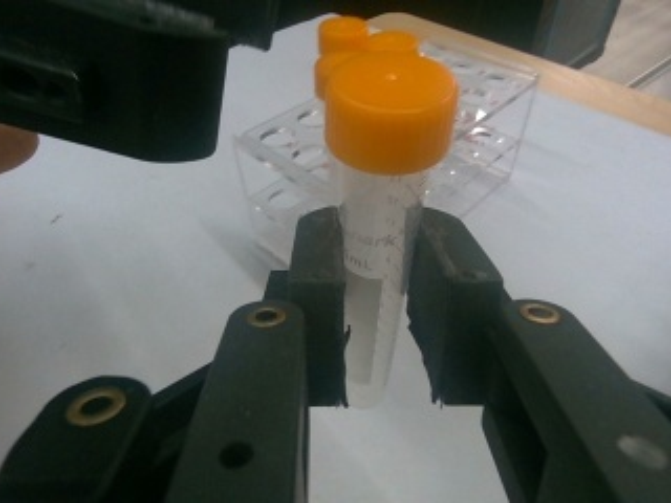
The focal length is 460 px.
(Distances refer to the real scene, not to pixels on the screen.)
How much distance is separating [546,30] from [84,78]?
1609 millimetres

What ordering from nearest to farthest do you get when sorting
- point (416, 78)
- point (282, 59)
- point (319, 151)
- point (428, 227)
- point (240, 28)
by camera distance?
point (416, 78), point (428, 227), point (240, 28), point (319, 151), point (282, 59)

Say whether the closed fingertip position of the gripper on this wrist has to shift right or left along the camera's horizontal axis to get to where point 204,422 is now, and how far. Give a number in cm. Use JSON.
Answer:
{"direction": "left", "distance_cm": 2.6}

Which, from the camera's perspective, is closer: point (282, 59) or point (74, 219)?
point (74, 219)

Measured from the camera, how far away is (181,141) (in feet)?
0.244

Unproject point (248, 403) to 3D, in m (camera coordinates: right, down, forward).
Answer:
(-0.010, 0.018, 0.055)

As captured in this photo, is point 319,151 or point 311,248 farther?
point 319,151

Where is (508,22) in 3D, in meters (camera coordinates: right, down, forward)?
(0.514, -0.681, 1.335)

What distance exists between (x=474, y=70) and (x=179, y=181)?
0.205 m

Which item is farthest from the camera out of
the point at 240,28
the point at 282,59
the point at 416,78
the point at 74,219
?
the point at 282,59

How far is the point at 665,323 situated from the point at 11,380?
1.037 feet

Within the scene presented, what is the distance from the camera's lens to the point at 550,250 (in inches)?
10.12

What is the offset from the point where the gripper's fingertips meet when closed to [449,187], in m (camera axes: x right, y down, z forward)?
(0.061, -0.047, 0.174)

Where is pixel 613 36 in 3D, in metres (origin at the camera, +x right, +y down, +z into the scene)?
(1.347, -1.042, 2.167)

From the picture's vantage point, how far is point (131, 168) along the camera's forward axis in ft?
1.084

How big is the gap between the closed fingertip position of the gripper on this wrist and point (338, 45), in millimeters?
112

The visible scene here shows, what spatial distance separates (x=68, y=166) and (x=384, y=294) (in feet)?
1.073

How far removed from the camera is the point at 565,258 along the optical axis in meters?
0.252

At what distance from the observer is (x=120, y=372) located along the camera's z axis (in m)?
0.216

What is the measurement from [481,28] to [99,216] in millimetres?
1375

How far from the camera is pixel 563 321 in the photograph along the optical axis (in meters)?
0.070

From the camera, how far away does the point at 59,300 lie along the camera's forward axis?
24.8 cm

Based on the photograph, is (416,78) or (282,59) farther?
(282,59)

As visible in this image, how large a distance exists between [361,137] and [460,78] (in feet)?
0.735

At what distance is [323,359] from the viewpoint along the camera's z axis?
7.8cm

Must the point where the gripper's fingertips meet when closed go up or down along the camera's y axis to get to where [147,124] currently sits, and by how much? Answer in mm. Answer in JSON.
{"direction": "up", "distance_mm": 26}

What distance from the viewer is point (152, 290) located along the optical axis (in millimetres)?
251
